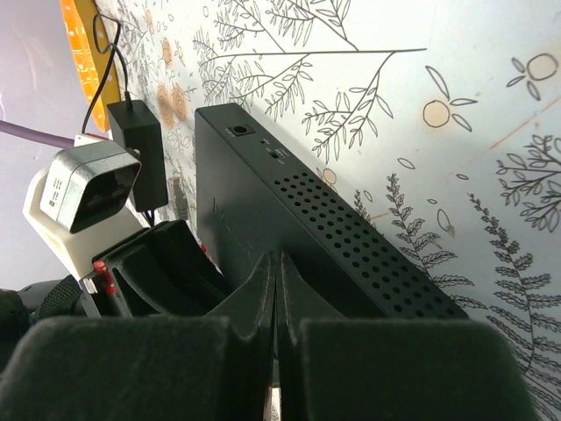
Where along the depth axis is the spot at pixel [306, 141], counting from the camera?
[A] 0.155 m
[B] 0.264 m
[A] 0.155 m
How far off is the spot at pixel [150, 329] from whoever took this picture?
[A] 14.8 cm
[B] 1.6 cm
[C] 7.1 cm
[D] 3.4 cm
[D] 3.4 cm
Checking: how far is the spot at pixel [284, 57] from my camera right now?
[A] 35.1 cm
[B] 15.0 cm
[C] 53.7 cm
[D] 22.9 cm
[B] 15.0 cm
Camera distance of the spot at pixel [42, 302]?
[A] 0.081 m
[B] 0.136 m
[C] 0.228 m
[C] 0.228 m
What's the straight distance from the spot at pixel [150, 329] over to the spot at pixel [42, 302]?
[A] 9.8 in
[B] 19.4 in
[A] 9.8 in
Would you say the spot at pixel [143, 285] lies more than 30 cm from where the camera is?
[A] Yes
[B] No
[B] No
